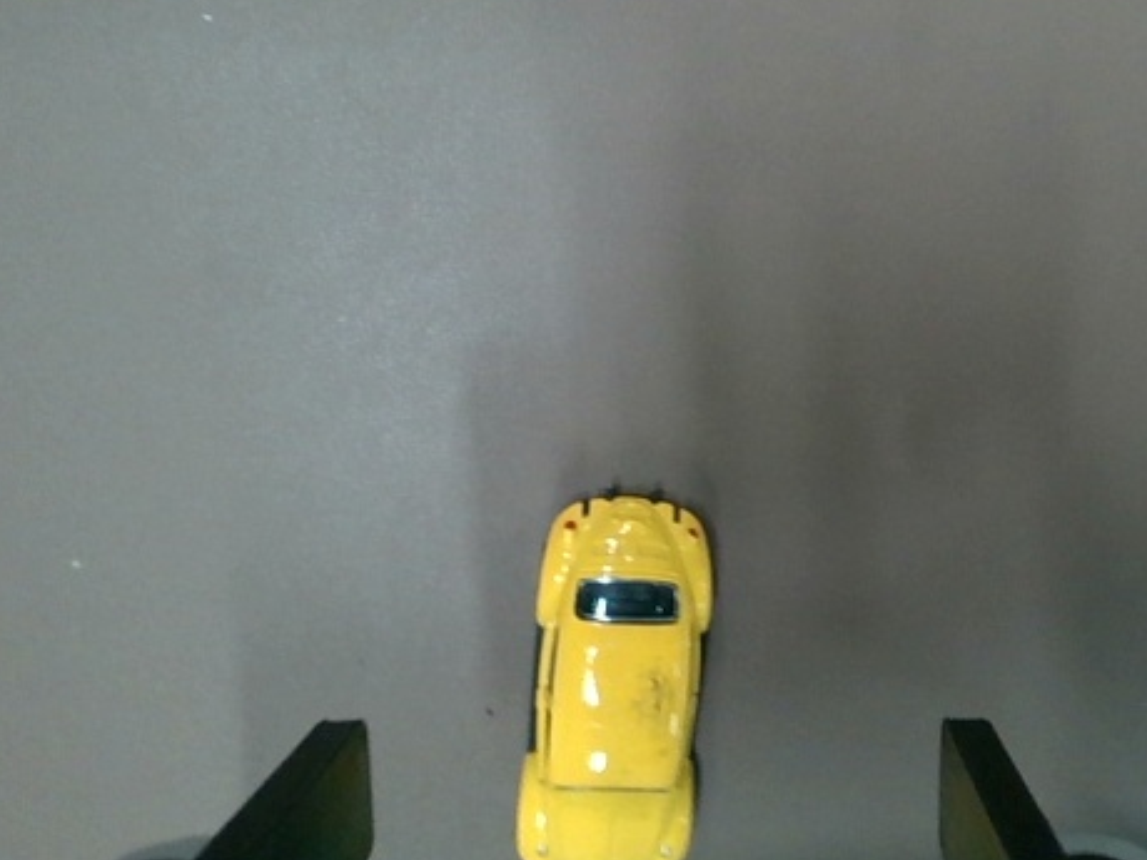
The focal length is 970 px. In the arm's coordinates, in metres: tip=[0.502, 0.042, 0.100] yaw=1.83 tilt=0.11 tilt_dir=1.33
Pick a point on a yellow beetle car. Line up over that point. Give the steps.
Yellow beetle car: at (624, 579)
Where the gripper would land: (645, 575)
Error right in the picture ≈ -0.005 m
Error up in the picture ≈ -0.001 m
Picture right, in the arm's axes = (cos(yaw), sin(yaw)) = (cos(1.83), sin(1.83)) = (-0.256, 0.967)
Picture up, in the arm's axes = (-sin(yaw), cos(yaw)) = (-0.967, -0.256)
Move = error right · picture right + error up · picture up = -0.005 · (-0.256, 0.967) + (-0.001) · (-0.967, -0.256) = (0.002, -0.005) m
Target = tip + move = (0.502, 0.042) + (0.002, -0.005) = (0.504, 0.037) m
Distance to move = √(0.002² + (-0.005)²) = 0.005 m
Lined up to begin with (within 0.02 m)? 0.005 < 0.02, so yes
